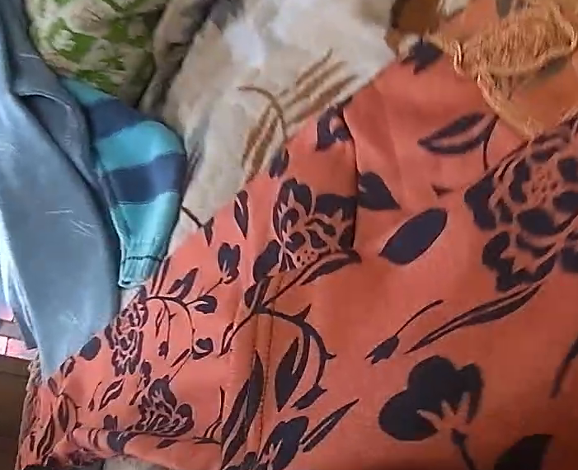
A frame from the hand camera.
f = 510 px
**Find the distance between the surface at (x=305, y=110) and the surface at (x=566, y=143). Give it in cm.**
around 17.5 centimetres

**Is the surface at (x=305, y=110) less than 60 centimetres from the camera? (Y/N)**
Y

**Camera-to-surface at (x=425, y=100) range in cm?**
around 19.5 centimetres

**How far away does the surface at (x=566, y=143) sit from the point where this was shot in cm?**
around 14.0 centimetres

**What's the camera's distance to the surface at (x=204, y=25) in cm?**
around 42.9 centimetres

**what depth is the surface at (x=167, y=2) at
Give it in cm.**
around 42.1 centimetres

